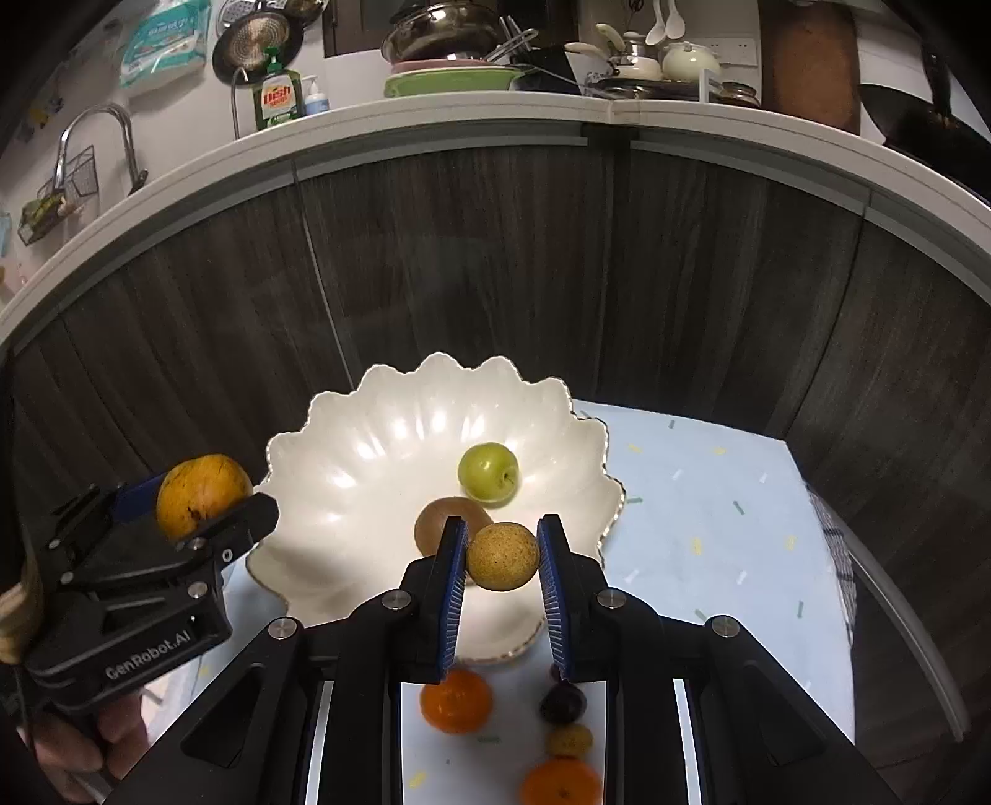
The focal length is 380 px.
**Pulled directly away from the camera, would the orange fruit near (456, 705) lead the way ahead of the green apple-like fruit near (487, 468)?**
No

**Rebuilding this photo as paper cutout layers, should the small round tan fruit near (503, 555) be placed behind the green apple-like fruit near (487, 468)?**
No

